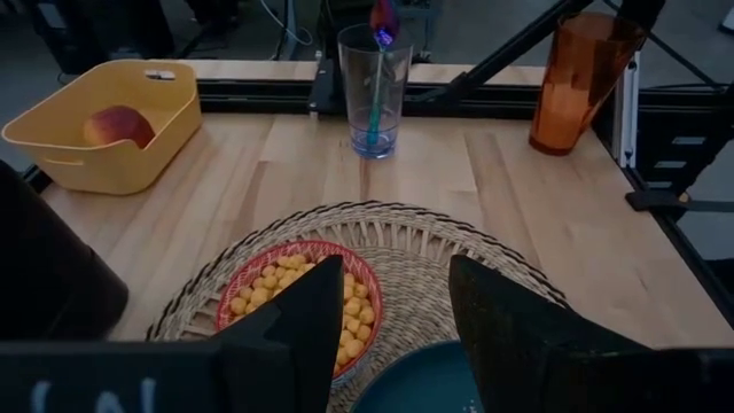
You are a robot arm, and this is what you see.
Prompt: Is it a move to the right to line the TCP up with the teal plate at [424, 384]?
Response: Yes.

Prompt: Is it a move to the right to line the TCP up with the red-rimmed bowl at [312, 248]?
Response: No.

Prompt: How far must I push the gripper forward so the fingertips line up with the red-rimmed bowl?
Response: 18.2 cm.

Prompt: How far forward, along the gripper's axis, is the teal plate from the tips of the jaws?
Response: 11.0 cm.

